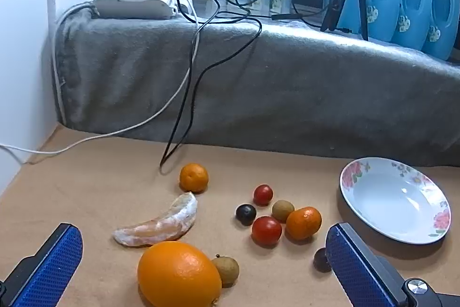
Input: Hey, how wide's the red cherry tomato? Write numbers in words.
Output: Three centimetres.
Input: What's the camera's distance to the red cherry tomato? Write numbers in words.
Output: Twenty-nine centimetres.
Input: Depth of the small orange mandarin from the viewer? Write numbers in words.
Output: Twenty-nine centimetres.
